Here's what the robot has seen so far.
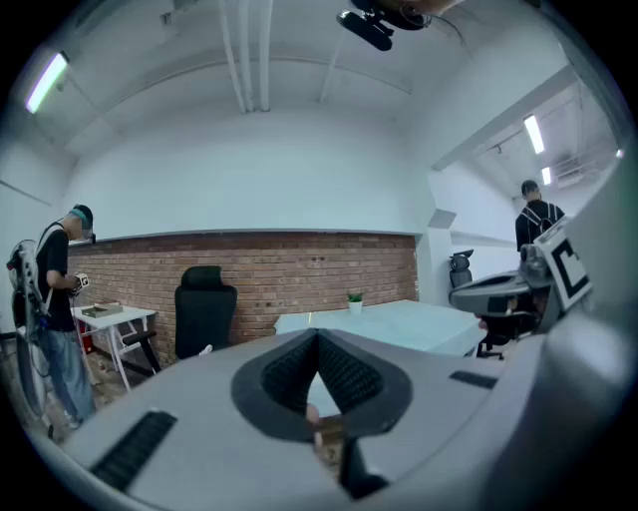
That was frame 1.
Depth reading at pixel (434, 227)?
1.36 meters

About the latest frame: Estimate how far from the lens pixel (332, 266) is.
1.27 meters

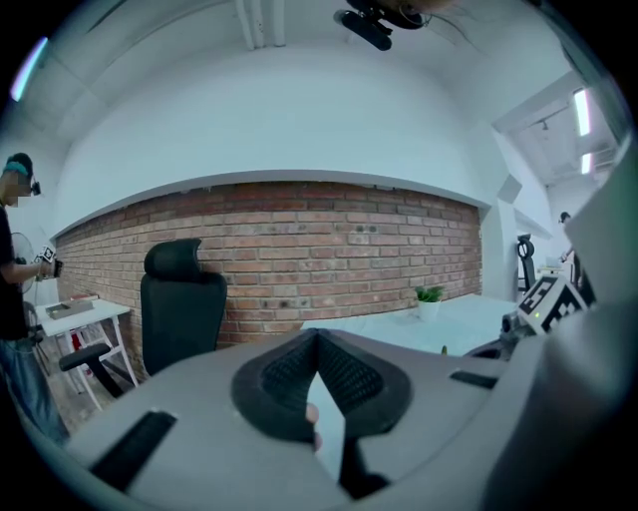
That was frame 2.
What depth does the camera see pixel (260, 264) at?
0.67 meters

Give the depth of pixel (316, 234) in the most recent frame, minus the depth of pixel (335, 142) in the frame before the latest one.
-0.57 meters

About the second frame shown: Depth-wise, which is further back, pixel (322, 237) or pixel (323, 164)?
Pixel (322, 237)

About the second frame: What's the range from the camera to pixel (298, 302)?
0.68 meters

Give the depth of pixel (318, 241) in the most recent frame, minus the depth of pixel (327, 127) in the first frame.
-0.59 meters

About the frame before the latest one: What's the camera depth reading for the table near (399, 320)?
0.83 meters

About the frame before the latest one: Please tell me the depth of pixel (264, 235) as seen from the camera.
1.18 meters

